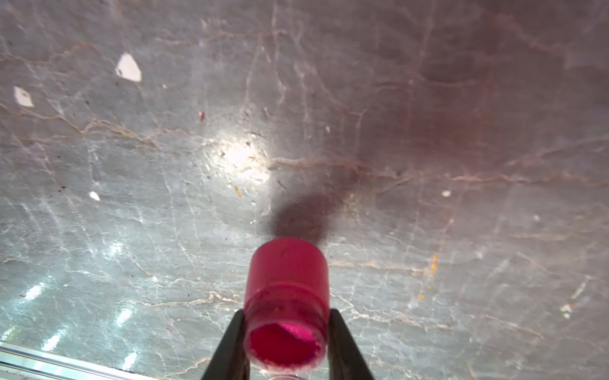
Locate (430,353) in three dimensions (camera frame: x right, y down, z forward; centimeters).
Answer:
(7.7, 9.3, 15.8)

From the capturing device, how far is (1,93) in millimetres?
88

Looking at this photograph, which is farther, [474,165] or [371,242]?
[371,242]

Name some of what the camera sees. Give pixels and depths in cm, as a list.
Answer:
- open pink paint jar (286,274): 8.5 cm

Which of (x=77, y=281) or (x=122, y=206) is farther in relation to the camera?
(x=77, y=281)

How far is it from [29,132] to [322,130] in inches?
4.80

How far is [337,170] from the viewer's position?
9.8 centimetres

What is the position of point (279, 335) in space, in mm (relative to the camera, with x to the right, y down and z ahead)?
(-9, 50, 91)

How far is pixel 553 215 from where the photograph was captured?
0.10m

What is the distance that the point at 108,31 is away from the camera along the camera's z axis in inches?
3.02

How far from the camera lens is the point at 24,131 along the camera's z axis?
96mm

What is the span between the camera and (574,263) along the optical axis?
116 millimetres

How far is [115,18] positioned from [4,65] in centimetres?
5.1

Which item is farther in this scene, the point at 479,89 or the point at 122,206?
the point at 122,206

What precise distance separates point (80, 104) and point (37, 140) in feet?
0.10

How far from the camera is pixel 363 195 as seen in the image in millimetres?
104

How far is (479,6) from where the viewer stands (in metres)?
0.07

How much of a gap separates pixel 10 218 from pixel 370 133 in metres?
0.18
